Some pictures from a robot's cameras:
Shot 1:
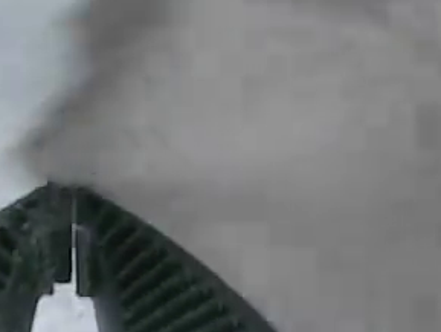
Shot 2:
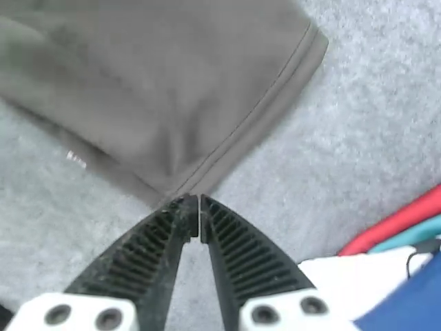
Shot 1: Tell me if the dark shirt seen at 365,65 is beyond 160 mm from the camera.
Nope.

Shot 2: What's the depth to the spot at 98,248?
Approximately 235 mm.

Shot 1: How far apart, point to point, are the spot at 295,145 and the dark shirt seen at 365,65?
Approximately 19 mm.

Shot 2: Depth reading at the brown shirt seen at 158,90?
Approximately 207 mm.

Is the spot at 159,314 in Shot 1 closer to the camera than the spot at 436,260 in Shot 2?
Yep.

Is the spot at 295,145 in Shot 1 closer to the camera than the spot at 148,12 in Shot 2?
Yep.

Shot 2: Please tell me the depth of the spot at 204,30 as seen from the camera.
Approximately 199 mm.

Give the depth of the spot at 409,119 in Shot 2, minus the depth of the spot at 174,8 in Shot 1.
111 mm.

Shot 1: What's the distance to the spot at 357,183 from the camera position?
Approximately 134 mm.

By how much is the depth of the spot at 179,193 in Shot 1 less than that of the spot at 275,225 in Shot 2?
104 mm.

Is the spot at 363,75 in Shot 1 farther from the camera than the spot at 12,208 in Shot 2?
Nope.

